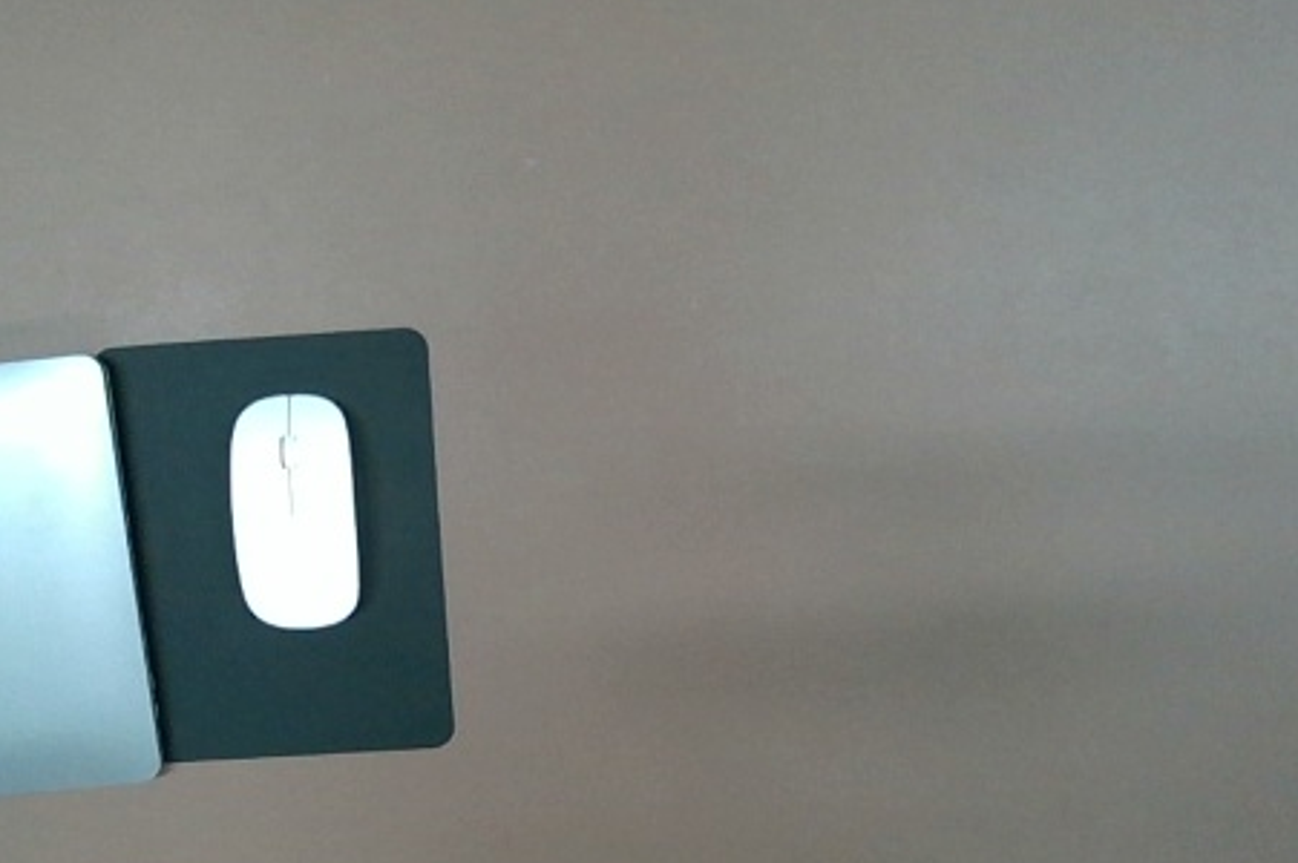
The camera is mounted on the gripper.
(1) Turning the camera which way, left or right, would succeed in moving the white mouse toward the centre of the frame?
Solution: left
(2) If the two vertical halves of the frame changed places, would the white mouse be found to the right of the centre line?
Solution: yes
